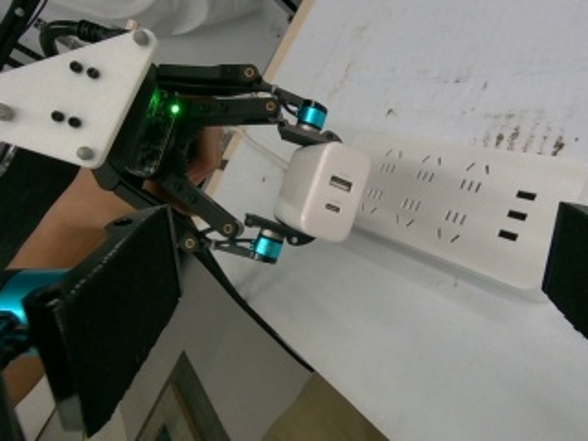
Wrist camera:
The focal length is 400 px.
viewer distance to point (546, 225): 22.6 centimeters
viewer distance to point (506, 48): 33.1 centimeters
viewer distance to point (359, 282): 35.6 centimeters
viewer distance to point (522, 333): 24.0 centimeters
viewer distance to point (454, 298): 28.3 centimeters
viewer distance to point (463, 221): 26.8 centimeters
